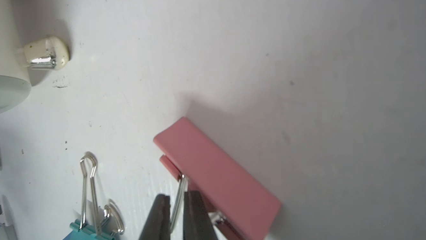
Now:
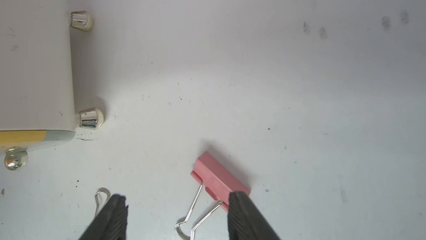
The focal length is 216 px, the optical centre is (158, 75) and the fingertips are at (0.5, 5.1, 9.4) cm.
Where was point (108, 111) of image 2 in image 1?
[72, 37]
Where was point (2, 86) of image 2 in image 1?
out of view
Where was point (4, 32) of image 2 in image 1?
out of view
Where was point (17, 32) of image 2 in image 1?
out of view
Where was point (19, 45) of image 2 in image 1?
out of view
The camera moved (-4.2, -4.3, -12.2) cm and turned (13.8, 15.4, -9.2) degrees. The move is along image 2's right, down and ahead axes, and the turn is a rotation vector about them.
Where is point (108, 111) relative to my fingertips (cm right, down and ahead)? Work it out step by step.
Match in image 1: (72, 37)
Lens distortion: small
Without the rotation = (72, 37) rotated by (-13.8, -15.4, 9.2) degrees = (2, 68)
Shift in x = 2 - 108 = -106 px
Pixels from centre = 2 - 158 = -156 px
Depth = (focal length * move right - pixels from centre * move ahead) / shift = (216 * (-4.2) - (-156) * (-12.2)) / (-106) = (-907.2 - 1903.2) / (-106) = -2810.4 / (-106) = 26.5 cm
Right of the camera: about -6.1 cm
Down from the camera: about 4.1 cm
Offset = (right, down, depth) - fingertips = (-6.1, 4.1, 26.5) - (0.5, 5.1, 9.4) = (-6.6, -1.0, 17.1) cm
Would closing now pinch that exact spot? no
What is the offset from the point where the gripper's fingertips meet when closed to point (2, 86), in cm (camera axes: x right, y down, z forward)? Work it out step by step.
Match in image 1: out of view, so can't triangulate
Estimated depth: about 14.7 cm
Right of the camera = (x - centre x) * depth / focal length = (2 - 158) * 14.7 / 216 = -10.6 cm
Down from the camera = (y - centre y) * depth / focal length = (86 - 75) * 14.7 / 216 = 0.7 cm
Offset = (right, down, depth) - fingertips = (-10.6, 0.7, 14.7) - (0.5, 5.1, 9.4) = (-11.1, -4.4, 5.3) cm
Would closing now pinch that exact spot? no
